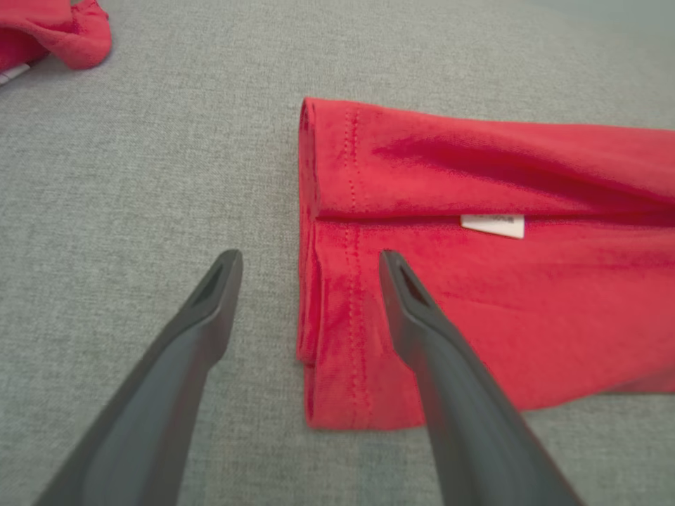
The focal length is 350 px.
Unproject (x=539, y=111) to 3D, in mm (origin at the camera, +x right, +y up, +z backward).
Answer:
(114, 80, -201)

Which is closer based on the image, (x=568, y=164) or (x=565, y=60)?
(x=568, y=164)

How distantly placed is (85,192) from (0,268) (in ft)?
0.129

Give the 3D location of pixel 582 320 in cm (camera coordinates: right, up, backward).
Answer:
(8.6, -2.4, -12.9)

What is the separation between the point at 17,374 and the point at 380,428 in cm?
11.3

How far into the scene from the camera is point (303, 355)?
10.8 cm

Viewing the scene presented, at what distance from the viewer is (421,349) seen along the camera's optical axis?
0.080 m

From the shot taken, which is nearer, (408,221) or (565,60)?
(408,221)

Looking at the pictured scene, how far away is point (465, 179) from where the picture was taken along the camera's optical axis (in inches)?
5.47

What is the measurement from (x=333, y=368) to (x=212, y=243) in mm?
62

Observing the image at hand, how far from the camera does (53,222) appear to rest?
11.5 centimetres

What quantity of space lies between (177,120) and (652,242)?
0.209 meters

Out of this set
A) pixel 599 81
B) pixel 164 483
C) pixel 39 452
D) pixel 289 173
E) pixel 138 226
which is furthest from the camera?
pixel 599 81

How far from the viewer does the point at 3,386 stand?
0.301 feet

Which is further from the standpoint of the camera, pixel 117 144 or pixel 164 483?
pixel 117 144

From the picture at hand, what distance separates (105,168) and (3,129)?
0.055 metres

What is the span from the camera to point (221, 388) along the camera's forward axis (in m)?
0.105

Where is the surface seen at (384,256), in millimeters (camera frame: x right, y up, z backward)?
(14, -1, -101)

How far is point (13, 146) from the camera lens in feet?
0.416

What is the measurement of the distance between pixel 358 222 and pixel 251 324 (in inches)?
2.14

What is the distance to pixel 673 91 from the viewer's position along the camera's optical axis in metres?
0.256

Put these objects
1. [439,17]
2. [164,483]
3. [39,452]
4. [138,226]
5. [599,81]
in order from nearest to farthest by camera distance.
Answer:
1. [164,483]
2. [39,452]
3. [138,226]
4. [599,81]
5. [439,17]

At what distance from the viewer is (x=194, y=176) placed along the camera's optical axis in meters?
0.136
